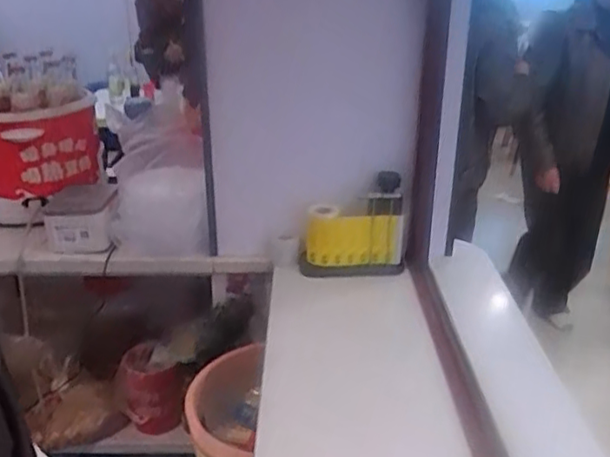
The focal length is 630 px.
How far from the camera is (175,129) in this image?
1.008 meters

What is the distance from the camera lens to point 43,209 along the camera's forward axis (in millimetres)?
1003

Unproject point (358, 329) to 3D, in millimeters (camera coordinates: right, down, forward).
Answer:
(73, 138, 864)

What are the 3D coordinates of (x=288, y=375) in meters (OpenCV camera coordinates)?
(-0.020, 0.186, 0.801)

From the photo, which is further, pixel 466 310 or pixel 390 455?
pixel 466 310

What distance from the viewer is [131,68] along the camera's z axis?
5.934 feet

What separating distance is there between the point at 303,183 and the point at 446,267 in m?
0.282

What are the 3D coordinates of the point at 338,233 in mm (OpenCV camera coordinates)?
(51, 7, 967)

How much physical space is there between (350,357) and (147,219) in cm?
38.0

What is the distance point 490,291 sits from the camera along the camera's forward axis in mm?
1051

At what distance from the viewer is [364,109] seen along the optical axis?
0.972m

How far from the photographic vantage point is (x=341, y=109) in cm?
102.2

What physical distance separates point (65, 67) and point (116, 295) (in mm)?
449

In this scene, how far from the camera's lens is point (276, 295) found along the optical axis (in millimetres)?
931

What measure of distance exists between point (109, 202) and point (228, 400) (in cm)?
36.0

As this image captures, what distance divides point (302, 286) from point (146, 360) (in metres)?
0.448

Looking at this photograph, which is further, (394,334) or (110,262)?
(110,262)

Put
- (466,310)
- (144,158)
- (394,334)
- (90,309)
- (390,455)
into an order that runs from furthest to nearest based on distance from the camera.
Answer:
(90,309) > (466,310) > (144,158) > (394,334) > (390,455)

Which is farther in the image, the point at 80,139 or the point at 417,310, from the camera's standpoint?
the point at 80,139

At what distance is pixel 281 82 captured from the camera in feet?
3.783

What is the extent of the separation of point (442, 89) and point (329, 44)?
0.303 metres

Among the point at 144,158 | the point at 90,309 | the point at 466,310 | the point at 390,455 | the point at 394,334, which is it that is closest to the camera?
the point at 390,455

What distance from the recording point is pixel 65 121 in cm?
101.0
